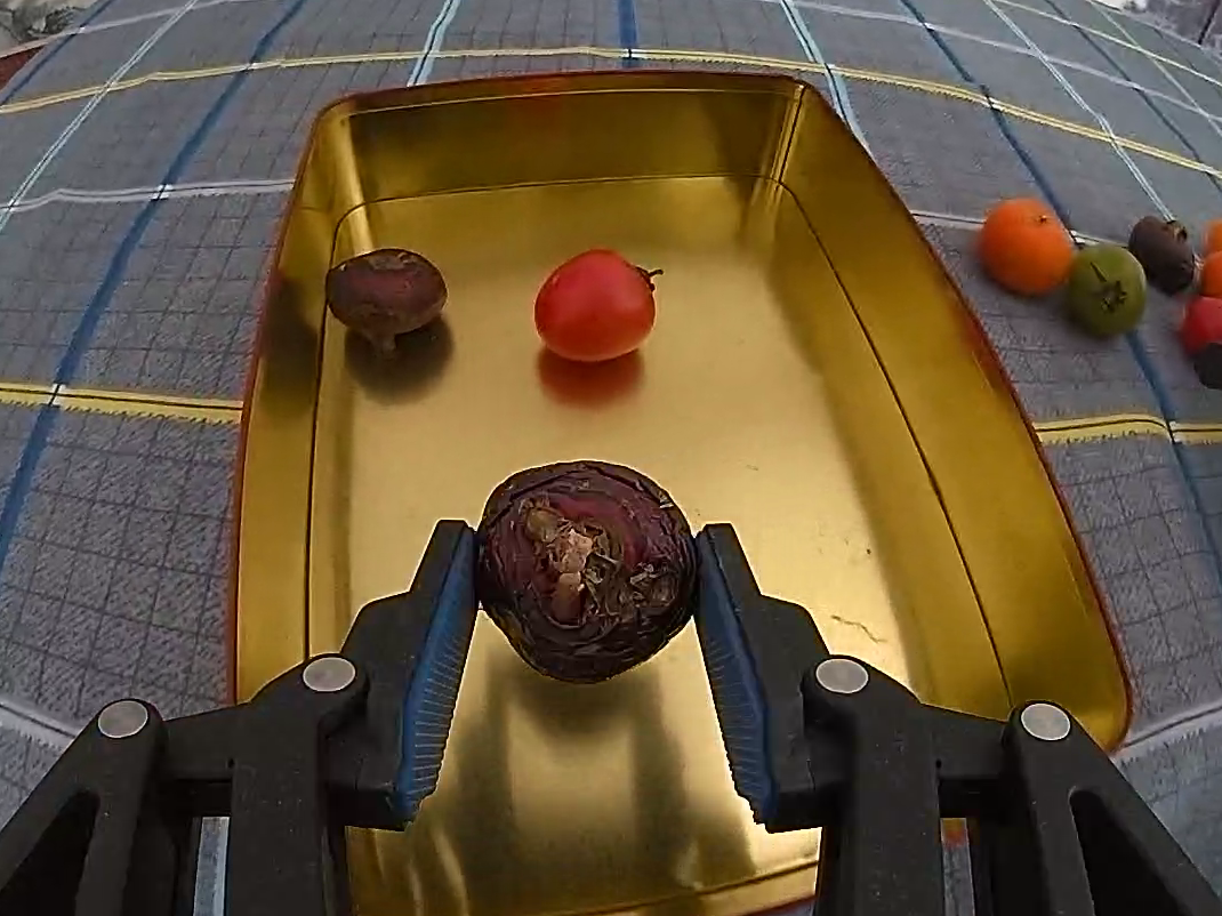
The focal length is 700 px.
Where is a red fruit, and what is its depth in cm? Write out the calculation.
Location: (593, 308)
Opposite edges: (536, 301), (654, 310)
Size in pixels = √((654 − 536)² + (310 − 301)²) = 118 px
Real size ≈ 3.3 cm
Distance from the camera = focal length × real size ÷ size in pixels = 700 × 3.3 ÷ 118 = 19.6 cm
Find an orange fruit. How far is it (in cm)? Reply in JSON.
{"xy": [1024, 247], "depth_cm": 22.0}
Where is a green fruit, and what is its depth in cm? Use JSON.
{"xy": [1107, 292], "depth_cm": 20.8}
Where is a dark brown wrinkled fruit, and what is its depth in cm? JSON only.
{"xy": [587, 561], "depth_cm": 10.3}
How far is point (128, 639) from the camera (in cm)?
14.7
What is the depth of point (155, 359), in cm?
20.4
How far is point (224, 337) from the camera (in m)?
0.211
